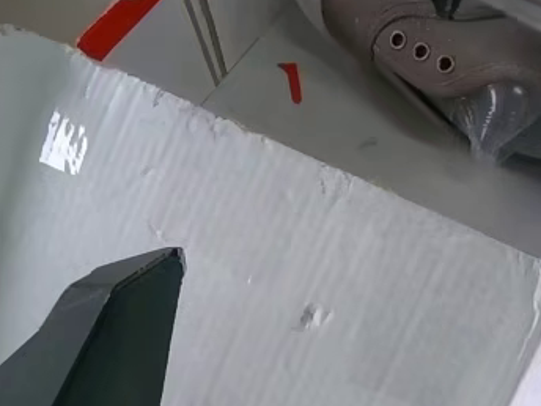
What's the range from the camera to the shoes at (467, 57)? Use a full sentence.
The depth of the shoes at (467, 57) is 0.245 metres.
Need the closer of point (392, 14) and point (493, 244) to the camera. Use a full sentence.
When point (392, 14) and point (493, 244) are compared by distance to the camera, the closer is point (493, 244).
how far away is point (176, 8) from the camera in this shot
Use a full sentence.
Along the camera's viewing axis, point (176, 8) is 0.285 metres out.
Point (540, 22) is how far from the camera? Use a full sentence.
The estimated depth of point (540, 22) from the camera is 0.246 metres.
How far is the shoes at (467, 57) away from point (8, 247)? Use a full sentence.
The distance separating the shoes at (467, 57) and point (8, 247) is roughly 0.192 metres.
How far away does point (247, 177) sit from the point where this was shot? Use a full sentence.
In camera coordinates, point (247, 177) has a depth of 0.198 metres.
At what distance from the camera does point (8, 247) appear? Use a full sentence.
In this image, the depth of point (8, 247) is roughly 0.242 metres.
